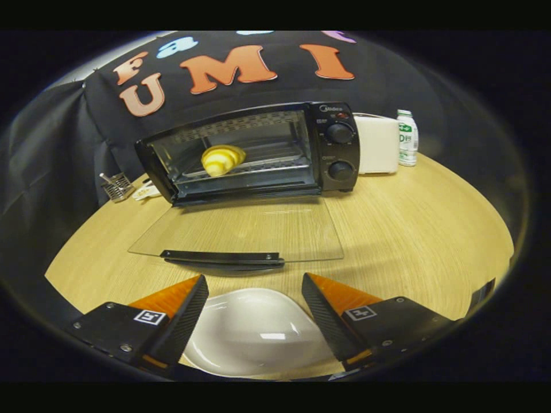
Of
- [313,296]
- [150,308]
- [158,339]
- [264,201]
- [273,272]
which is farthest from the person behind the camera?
[264,201]

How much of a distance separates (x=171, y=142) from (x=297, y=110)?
0.801ft

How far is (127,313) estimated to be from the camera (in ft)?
0.130

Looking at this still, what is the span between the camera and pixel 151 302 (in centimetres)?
6.8

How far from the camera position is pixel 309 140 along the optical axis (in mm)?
248

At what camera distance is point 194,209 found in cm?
32.6

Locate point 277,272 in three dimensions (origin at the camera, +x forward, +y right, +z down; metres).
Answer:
(0.191, 0.005, 0.082)

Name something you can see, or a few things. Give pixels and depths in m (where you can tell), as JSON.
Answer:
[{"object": "black handle", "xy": [222, 258]}, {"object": "black toaster oven", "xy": [334, 149]}, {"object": "yellow croissant", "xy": [222, 159], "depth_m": 0.296}, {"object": "small wire basket", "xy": [117, 186]}, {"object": "wooden table", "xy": [414, 229]}, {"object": "white plate", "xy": [253, 332]}]

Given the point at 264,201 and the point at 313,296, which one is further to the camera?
the point at 264,201

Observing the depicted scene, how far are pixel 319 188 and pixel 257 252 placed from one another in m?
0.179

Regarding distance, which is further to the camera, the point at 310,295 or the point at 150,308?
the point at 310,295

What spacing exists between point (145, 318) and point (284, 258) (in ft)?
0.598

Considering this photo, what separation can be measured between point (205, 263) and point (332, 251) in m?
0.176

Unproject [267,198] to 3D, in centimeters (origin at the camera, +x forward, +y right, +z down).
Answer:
(32.5, -1.7, -1.5)

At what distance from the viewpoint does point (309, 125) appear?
8.72 inches

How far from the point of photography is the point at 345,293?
0.098m

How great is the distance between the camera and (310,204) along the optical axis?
11.92 inches

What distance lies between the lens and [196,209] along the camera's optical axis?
325 mm
